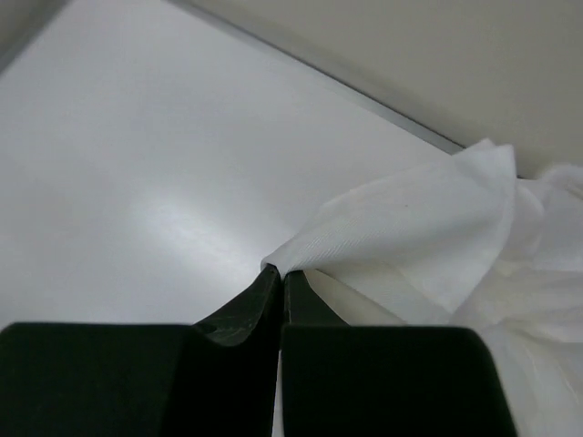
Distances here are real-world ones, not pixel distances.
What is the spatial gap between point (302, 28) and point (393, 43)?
0.518ft

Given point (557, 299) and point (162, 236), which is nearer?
point (557, 299)

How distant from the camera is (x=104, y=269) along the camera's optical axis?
0.544m

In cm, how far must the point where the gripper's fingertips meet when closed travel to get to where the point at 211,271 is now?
41.4

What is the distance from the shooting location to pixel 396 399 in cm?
3.0

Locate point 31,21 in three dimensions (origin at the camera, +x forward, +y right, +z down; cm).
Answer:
(67.3, -50.9, -37.0)

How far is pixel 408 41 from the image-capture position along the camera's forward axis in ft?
1.491

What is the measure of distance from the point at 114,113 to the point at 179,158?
0.150 meters

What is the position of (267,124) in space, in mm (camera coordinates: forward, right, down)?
(596, -54, -153)

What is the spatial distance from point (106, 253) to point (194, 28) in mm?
428

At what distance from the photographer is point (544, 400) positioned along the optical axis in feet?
1.451

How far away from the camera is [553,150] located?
47.6cm

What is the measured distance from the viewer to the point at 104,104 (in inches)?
24.24

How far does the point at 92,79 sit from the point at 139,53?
96 mm

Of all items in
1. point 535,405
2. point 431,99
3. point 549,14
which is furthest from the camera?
point 431,99

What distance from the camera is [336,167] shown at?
573 mm

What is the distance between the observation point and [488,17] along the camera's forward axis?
36.3cm

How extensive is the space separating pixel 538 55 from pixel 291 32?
362 millimetres

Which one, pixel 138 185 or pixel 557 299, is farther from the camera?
pixel 138 185

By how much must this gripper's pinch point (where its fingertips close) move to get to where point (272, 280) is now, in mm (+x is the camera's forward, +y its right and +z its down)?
(-37, -2, 1)

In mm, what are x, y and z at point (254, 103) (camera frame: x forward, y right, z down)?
(607, -76, -191)

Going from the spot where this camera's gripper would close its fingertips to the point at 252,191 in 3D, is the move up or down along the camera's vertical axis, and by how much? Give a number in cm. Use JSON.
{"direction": "up", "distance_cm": 5.7}

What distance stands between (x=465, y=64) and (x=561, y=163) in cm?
20.2

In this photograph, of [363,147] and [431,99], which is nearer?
[431,99]

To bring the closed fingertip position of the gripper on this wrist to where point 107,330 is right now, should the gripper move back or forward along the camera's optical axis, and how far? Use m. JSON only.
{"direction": "back", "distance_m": 0.115}

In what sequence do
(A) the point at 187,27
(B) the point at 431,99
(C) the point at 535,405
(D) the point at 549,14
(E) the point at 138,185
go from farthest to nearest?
(A) the point at 187,27, (E) the point at 138,185, (B) the point at 431,99, (C) the point at 535,405, (D) the point at 549,14

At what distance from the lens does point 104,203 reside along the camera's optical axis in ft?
1.871
